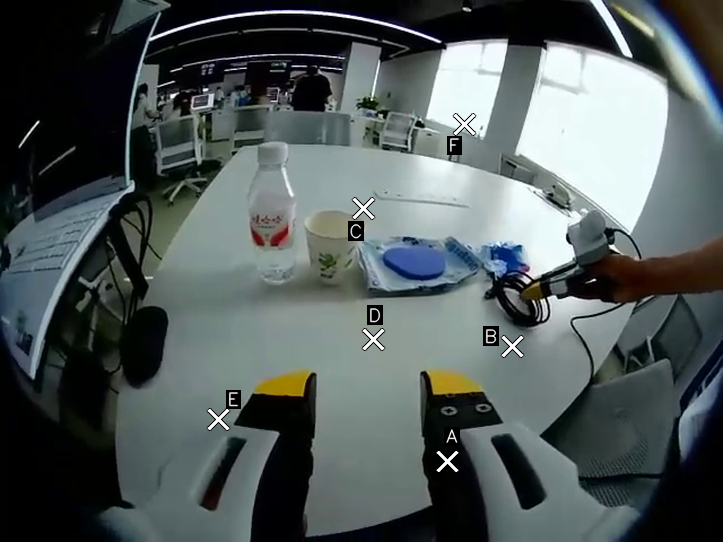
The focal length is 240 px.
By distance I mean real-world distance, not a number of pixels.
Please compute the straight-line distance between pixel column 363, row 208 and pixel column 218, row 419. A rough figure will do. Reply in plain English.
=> They're about 47 cm apart.
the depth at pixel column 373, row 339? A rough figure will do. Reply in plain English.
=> Approximately 26 cm.
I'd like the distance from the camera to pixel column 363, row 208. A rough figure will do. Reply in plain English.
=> Roughly 51 cm.
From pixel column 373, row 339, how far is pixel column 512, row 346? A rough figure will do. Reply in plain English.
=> Just about 20 cm.
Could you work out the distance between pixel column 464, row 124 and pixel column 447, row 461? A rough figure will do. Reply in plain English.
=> roughly 420 cm
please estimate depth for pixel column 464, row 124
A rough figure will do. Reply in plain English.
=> About 314 cm from the camera.
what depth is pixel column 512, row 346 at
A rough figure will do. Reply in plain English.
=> 28 cm or so.
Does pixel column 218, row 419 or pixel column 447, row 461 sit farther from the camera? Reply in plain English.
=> Looks like pixel column 218, row 419.
